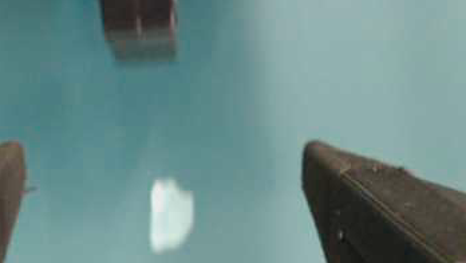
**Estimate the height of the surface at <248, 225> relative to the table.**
0.0cm

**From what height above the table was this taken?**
23.8cm

